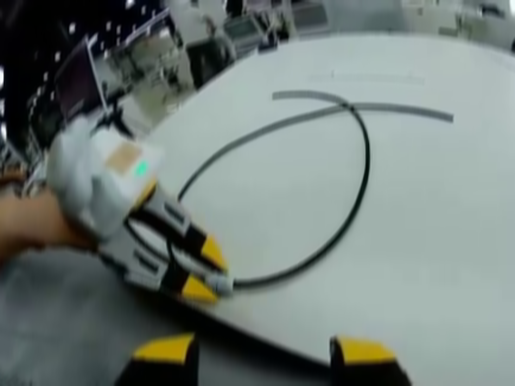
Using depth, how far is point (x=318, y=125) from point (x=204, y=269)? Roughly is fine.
I'd say 29 cm.
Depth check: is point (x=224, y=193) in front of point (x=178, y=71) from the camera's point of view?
Yes
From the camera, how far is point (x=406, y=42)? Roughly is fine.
Maybe 68 cm.
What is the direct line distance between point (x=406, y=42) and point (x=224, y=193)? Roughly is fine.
roughly 87 cm
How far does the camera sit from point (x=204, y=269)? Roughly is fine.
28 cm.
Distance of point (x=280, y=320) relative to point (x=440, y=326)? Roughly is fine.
14 cm or so.
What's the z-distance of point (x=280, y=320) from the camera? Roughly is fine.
That's 20 cm.
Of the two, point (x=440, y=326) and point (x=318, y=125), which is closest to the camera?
Point (x=440, y=326) is nearer the lens.
